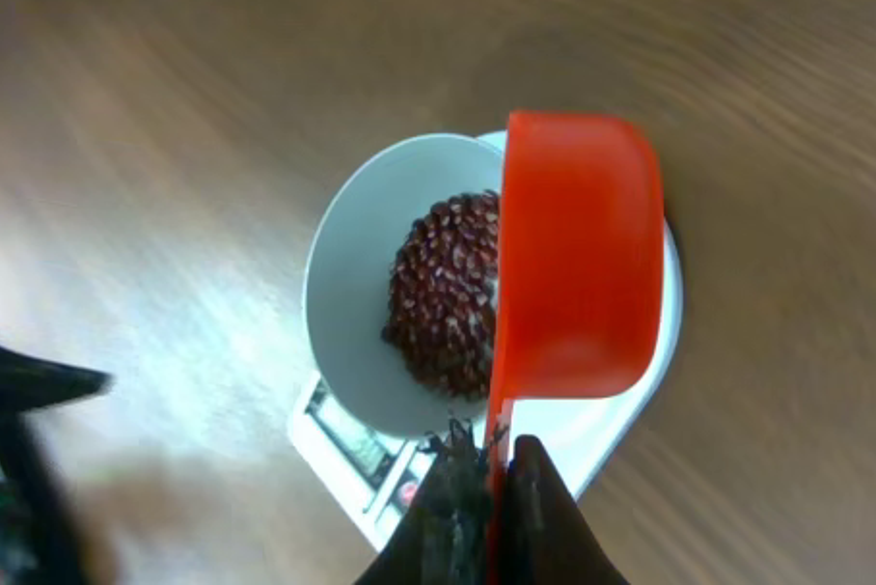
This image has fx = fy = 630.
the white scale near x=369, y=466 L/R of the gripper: left
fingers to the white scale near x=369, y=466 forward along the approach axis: 17.1 centimetres
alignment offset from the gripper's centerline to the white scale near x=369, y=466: left by 7.0 centimetres; down by 17.0 centimetres
